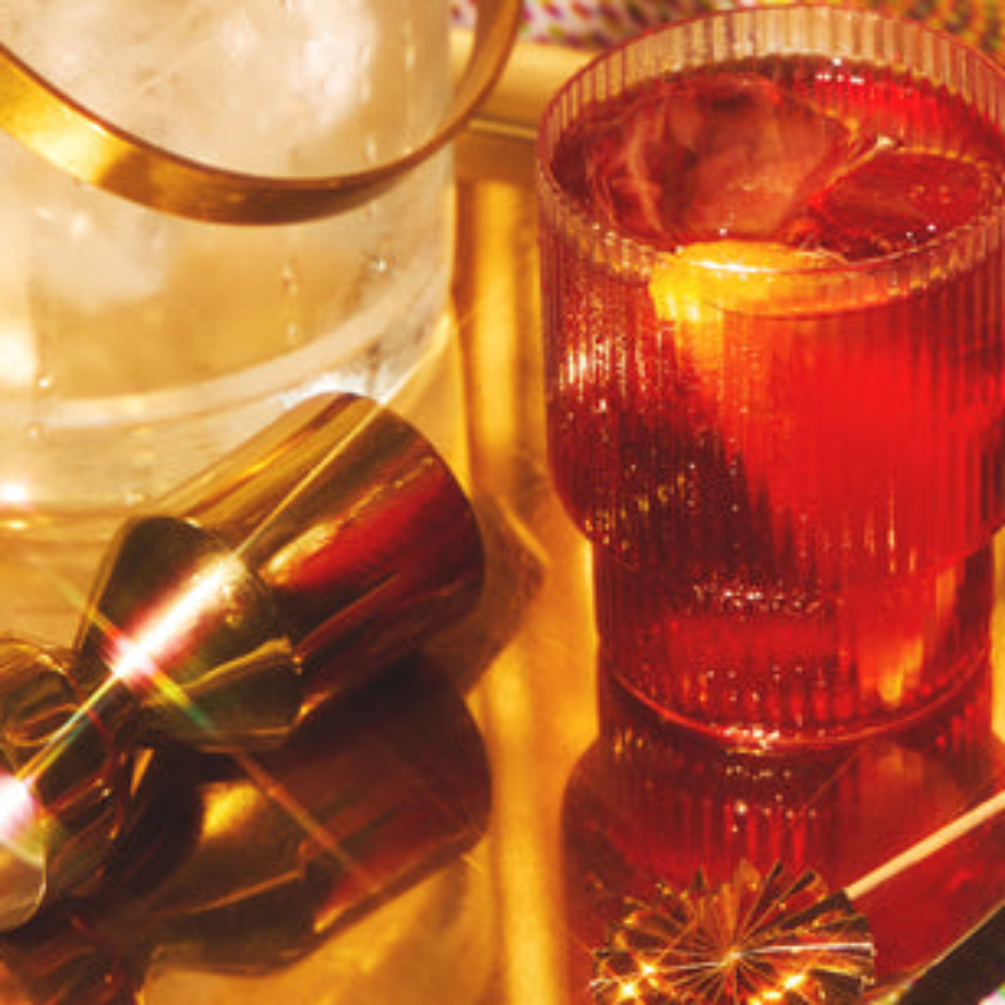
The estimated depth of the orange peel garnish at (728, 276) from the camera is 29.6 inches.
